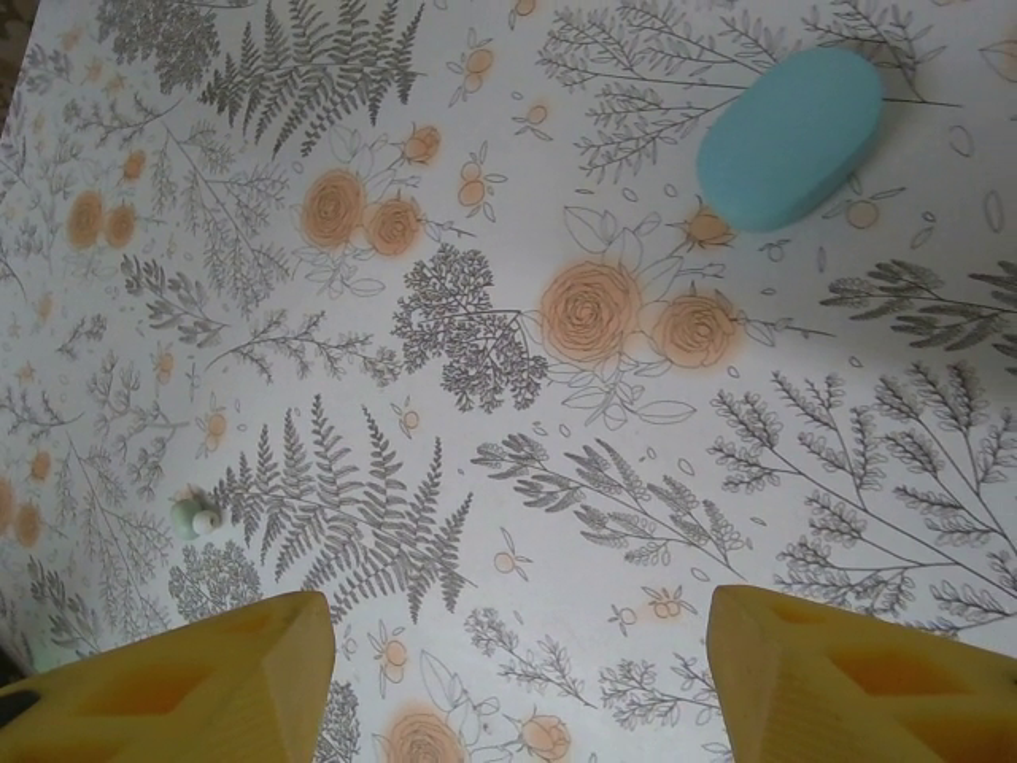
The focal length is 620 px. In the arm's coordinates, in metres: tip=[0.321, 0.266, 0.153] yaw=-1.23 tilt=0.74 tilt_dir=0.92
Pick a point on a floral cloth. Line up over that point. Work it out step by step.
Floral cloth: at (378, 274)
Spot straight below the gripper: (696, 538)
Gap right in the picture: about -0.137 m
Gap up in the picture: about 0.117 m
Picture right, in the arm's axes = (cos(yaw), sin(yaw)) = (cos(-1.23), sin(-1.23)) = (0.334, -0.942)
Picture up, in the arm's axes = (-sin(yaw), cos(yaw)) = (0.942, 0.334)
Move = gap right * picture right + gap up * picture up = -0.137 * (0.334, -0.942) + 0.117 * (0.942, 0.334) = (0.064, 0.168) m
New position = tip + move = (0.321, 0.266) + (0.064, 0.168) = (0.385, 0.434) m
Distance to move = sqrt(0.064^2 + 0.168^2) = 0.180 m
Already lined up (within 0.02 m)? 0.180 >= 0.02, so no
